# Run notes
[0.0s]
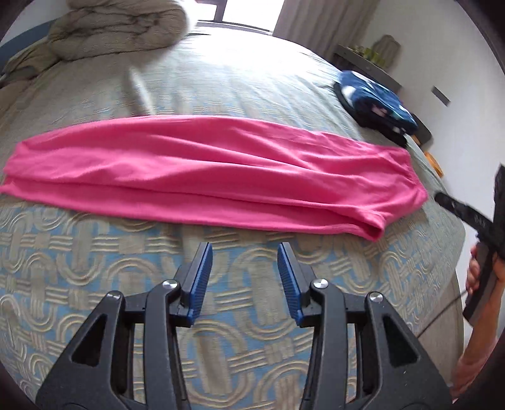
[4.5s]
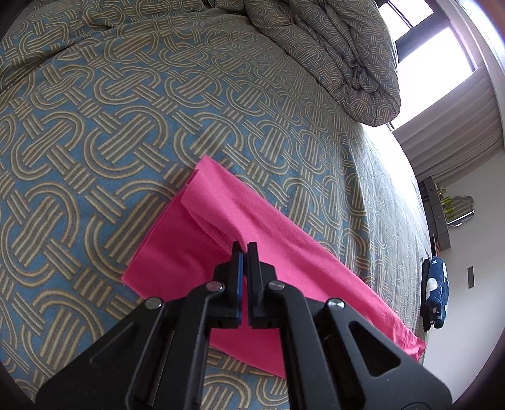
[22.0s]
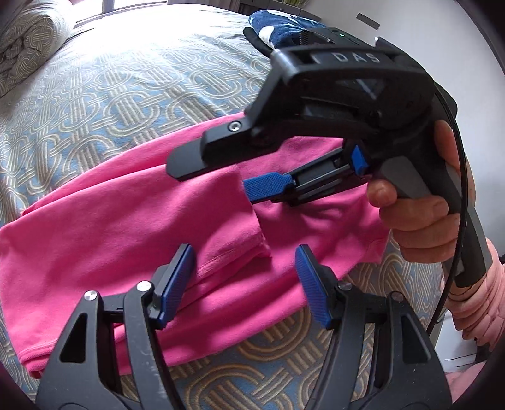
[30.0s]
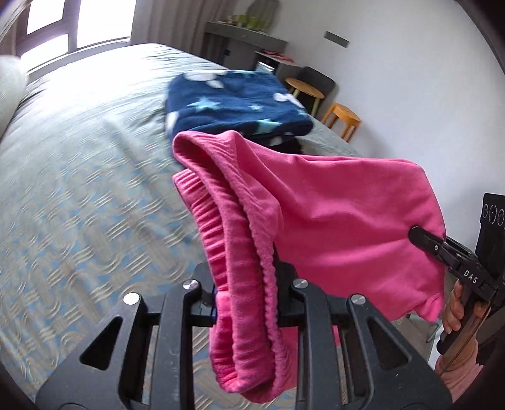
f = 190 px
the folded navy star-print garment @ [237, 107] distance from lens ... 30.8 centimeters
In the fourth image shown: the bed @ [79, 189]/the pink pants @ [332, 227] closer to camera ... the pink pants
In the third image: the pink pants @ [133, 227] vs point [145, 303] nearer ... point [145, 303]
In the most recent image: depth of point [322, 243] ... 15.0 centimeters
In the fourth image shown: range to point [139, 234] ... 22.6 centimeters
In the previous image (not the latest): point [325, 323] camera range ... 6.0 centimeters
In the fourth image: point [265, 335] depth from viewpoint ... 6.7 centimeters
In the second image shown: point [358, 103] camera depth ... 46.0 centimeters
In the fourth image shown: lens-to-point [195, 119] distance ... 25.5 centimeters
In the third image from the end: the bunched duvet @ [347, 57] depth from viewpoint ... 40.8 centimeters
